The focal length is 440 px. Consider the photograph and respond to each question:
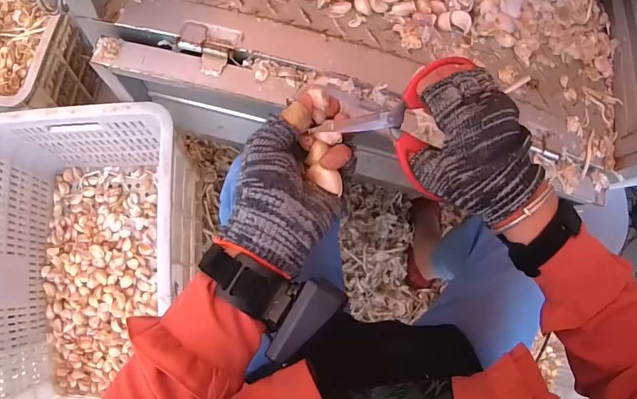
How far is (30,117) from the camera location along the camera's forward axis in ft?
1.881

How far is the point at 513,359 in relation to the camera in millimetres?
298

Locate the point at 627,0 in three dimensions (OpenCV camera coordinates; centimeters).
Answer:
(54.8, -33.9, 56.7)

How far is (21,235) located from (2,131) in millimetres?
218

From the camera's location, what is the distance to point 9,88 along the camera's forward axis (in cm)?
68.1

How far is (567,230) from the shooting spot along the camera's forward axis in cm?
30.4

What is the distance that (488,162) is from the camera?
308 mm

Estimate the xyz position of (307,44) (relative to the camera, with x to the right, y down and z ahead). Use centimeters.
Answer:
(-1.2, -17.8, 48.3)

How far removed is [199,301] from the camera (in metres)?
0.290

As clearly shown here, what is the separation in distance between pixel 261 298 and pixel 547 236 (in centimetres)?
22.6

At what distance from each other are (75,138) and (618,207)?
1.160 metres

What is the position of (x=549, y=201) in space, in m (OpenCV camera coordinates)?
(0.188, 0.003, 0.320)

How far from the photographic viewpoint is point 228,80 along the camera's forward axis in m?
0.475

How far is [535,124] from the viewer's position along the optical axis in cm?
52.7

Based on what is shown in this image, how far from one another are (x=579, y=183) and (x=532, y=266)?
29.8 cm

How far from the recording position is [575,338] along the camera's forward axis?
295 mm

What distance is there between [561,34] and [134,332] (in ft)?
2.094
